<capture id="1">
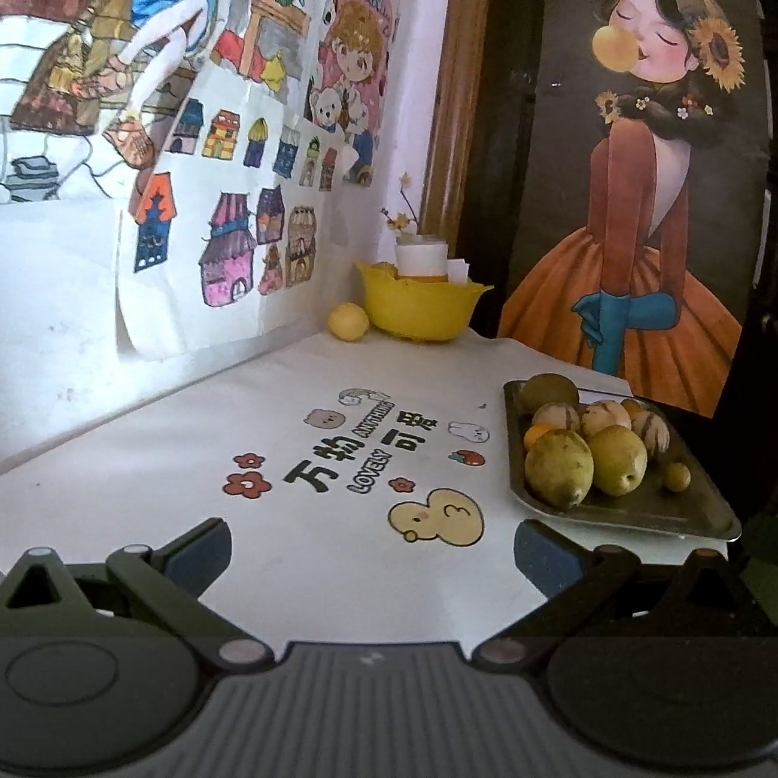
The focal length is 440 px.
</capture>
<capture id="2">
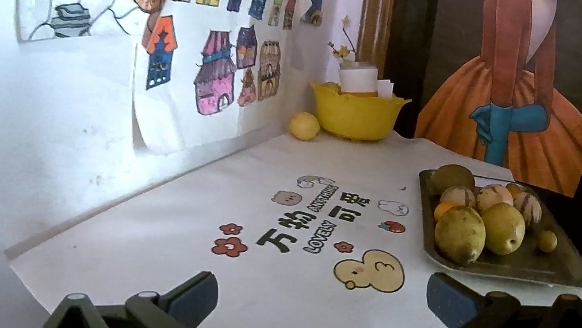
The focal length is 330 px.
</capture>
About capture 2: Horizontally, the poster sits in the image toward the right.
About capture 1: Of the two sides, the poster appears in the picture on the right.
